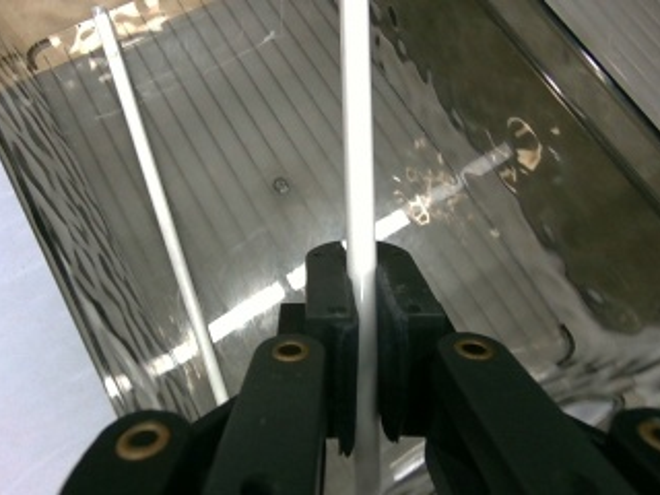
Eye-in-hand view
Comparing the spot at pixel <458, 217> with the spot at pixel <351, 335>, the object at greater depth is the spot at pixel <458, 217>.
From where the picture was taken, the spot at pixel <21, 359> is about seventeen centimetres away.
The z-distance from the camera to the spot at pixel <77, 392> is seventeen centimetres.
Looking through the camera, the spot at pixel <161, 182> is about twenty centimetres away.
